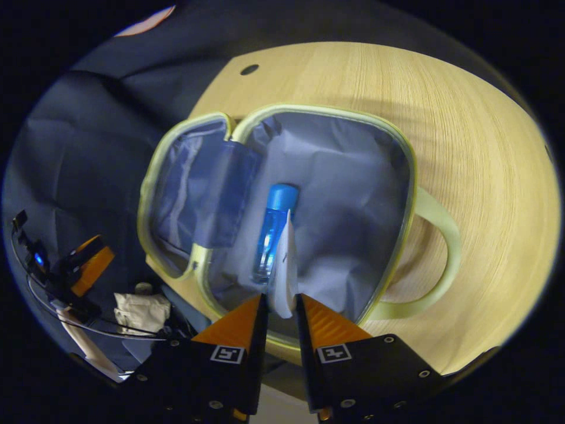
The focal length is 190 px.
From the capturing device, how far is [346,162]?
200mm

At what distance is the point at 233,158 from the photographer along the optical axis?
0.211m

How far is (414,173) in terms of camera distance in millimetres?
135

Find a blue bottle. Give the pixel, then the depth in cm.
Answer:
[273,229], 21.7 cm

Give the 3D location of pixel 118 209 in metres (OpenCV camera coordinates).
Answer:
(-0.820, -0.024, 0.676)

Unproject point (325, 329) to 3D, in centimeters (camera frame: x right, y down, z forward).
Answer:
(2.4, 7.3, 8.3)

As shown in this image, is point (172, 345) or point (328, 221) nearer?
point (172, 345)

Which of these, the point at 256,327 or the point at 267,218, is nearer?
the point at 256,327

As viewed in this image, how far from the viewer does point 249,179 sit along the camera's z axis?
0.239 metres

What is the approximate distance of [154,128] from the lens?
52.2 centimetres

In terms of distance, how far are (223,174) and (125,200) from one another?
898 mm

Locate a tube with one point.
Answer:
(283, 277)

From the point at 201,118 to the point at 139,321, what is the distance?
0.850m

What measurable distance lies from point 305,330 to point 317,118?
21.9cm

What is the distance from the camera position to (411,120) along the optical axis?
7.88 inches

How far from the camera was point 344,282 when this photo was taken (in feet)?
0.611

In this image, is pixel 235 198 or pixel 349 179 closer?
pixel 349 179

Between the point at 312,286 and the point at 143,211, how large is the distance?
0.323 m

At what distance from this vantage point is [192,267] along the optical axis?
0.215 meters
